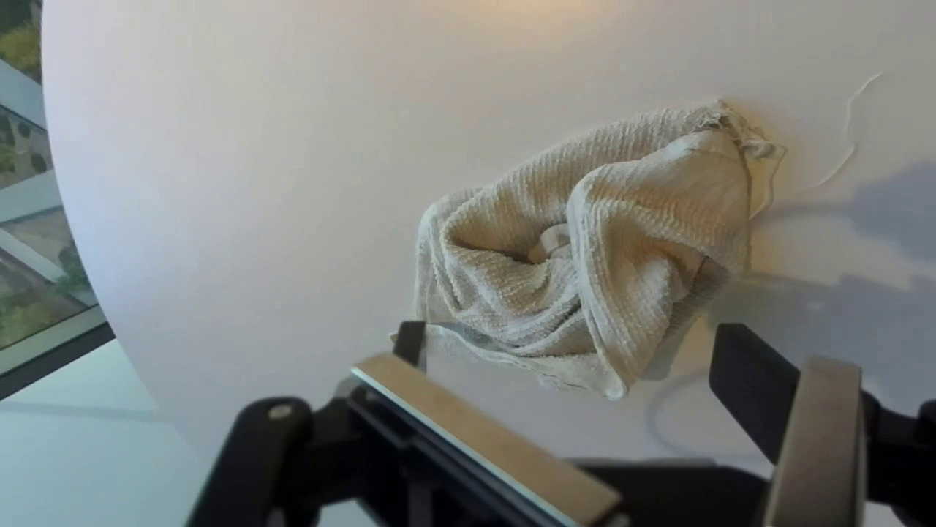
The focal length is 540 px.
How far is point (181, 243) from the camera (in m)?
0.585
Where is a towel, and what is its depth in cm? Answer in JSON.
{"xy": [576, 255], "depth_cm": 35.8}
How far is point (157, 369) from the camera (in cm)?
70.3
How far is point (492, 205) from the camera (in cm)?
38.4
